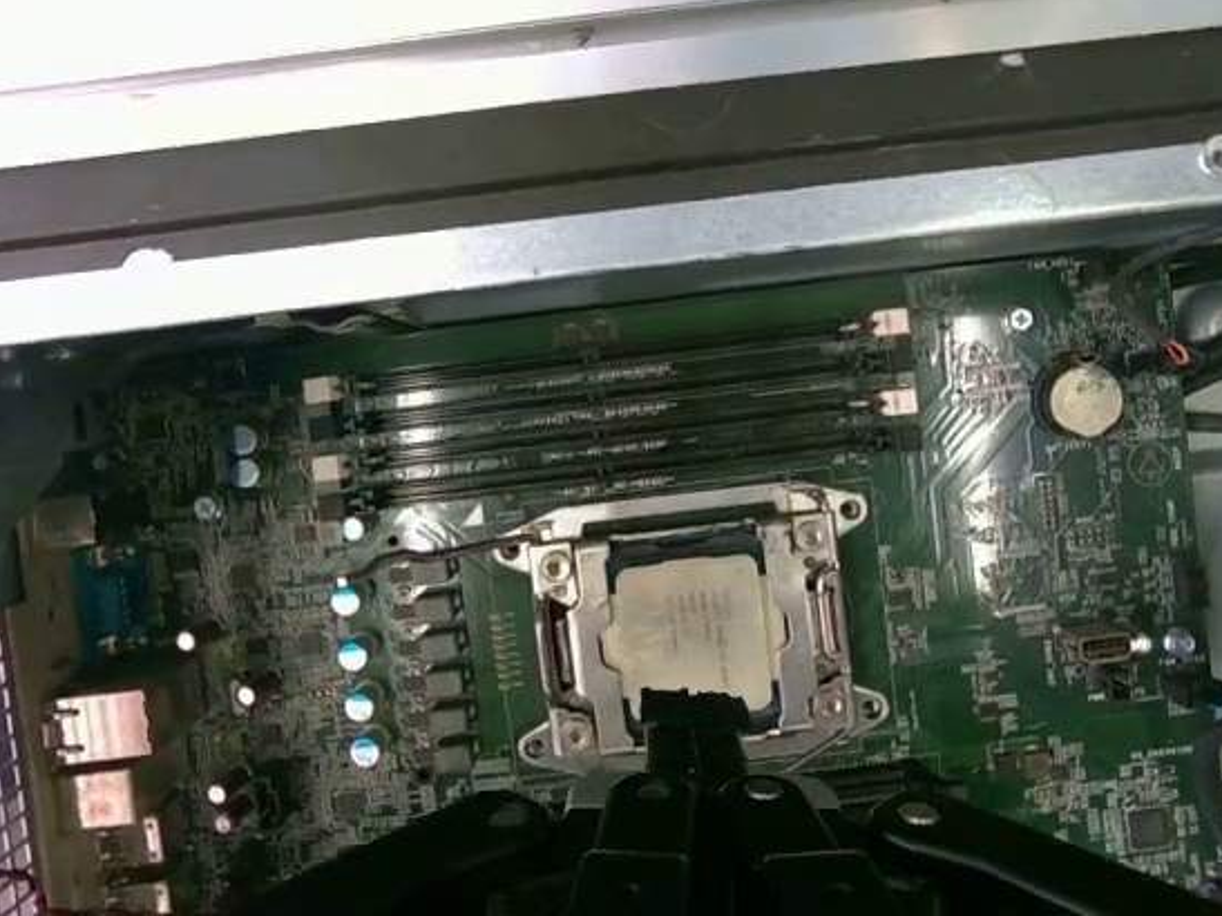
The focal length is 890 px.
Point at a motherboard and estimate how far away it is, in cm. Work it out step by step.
Pixel: (405, 559)
Edges: (76, 598), (1199, 571)
Span in pixels = √((1199 - 76)² + (598 - 571)²) = 1123 px
Physical span ≈ 30.9 cm
Depth = focal length × physical span / span in pixels = 890 × 30.9 / 1123 = 24.5 cm
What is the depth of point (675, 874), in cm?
9.3
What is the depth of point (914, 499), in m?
0.248
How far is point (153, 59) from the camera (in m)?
0.267
